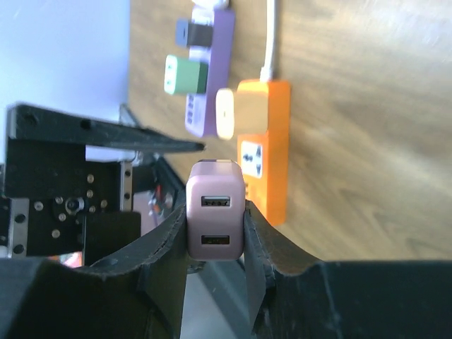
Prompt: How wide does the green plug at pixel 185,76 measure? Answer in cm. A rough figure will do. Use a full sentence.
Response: In reality, the green plug at pixel 185,76 is 5 centimetres wide.

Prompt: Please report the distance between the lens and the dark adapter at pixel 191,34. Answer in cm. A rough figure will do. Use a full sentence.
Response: The dark adapter at pixel 191,34 is at a depth of 31 centimetres.

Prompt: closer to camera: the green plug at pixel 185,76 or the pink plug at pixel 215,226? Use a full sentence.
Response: Out of the green plug at pixel 185,76 and the pink plug at pixel 215,226, closest to the camera is the pink plug.

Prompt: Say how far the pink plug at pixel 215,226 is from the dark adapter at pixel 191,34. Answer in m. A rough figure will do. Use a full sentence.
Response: The vector from the pink plug at pixel 215,226 to the dark adapter at pixel 191,34 has a length of 0.27 metres.

